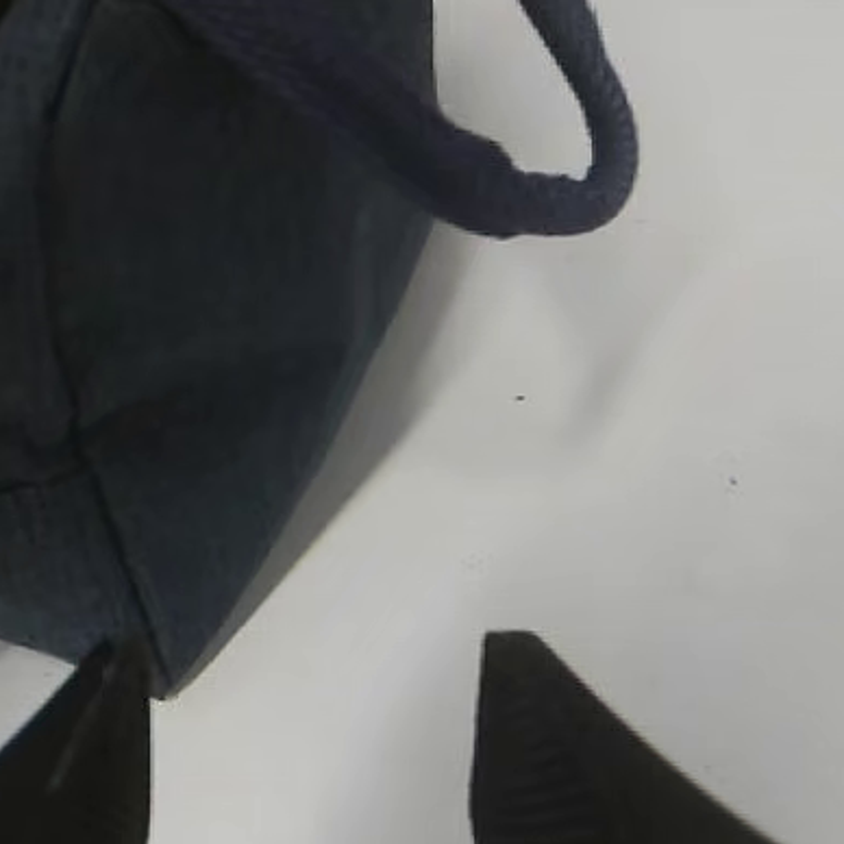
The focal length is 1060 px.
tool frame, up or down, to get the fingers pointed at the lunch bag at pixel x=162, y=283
up
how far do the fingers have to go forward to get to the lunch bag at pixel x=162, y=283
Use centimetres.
around 9.3 centimetres
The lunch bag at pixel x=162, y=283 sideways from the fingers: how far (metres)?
0.025 metres to the left
